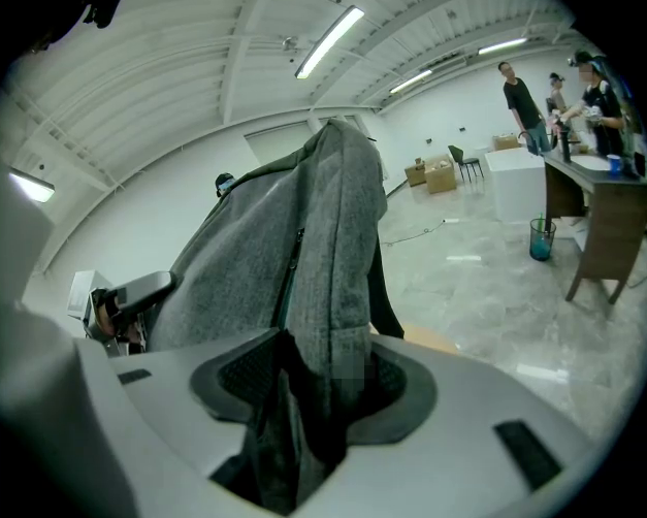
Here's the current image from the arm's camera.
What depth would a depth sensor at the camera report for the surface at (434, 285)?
103 cm

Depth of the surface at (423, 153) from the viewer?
345 cm

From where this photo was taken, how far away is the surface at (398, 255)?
157 cm

